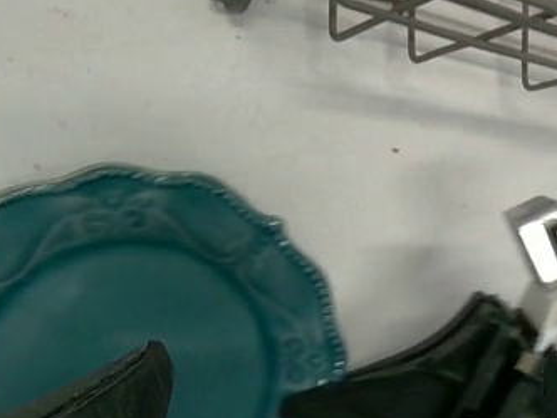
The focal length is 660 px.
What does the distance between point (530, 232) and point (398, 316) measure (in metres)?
0.156

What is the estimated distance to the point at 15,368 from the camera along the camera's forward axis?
310mm

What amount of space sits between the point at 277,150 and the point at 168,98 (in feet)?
0.226

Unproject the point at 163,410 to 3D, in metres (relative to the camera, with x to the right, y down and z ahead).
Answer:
(-0.025, 0.045, 0.147)

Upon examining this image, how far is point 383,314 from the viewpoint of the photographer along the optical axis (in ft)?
1.410

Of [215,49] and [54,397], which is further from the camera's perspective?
[215,49]

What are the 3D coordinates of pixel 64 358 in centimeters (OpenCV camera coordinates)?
(-9.8, 7.0, 31.7)

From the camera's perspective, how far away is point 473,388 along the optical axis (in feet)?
0.971

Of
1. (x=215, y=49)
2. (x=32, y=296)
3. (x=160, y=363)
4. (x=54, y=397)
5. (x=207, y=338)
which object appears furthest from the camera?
(x=215, y=49)

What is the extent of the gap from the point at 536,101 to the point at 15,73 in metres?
0.377

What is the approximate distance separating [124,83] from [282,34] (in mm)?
102

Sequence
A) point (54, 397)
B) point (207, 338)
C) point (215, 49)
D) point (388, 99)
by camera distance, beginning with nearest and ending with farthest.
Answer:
point (54, 397)
point (207, 338)
point (215, 49)
point (388, 99)

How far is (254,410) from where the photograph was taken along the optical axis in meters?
0.342

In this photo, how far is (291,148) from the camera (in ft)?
1.331

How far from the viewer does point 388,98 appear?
1.459ft

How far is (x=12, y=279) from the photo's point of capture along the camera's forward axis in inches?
12.39

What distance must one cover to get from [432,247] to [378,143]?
0.272 ft

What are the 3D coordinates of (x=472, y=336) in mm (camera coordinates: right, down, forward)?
(93, 61, 301)

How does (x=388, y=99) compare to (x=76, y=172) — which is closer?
(x=76, y=172)

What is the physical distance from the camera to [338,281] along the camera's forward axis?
0.415 m

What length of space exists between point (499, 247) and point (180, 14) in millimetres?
280

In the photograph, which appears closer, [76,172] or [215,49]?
[76,172]

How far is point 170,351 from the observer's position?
33.2cm
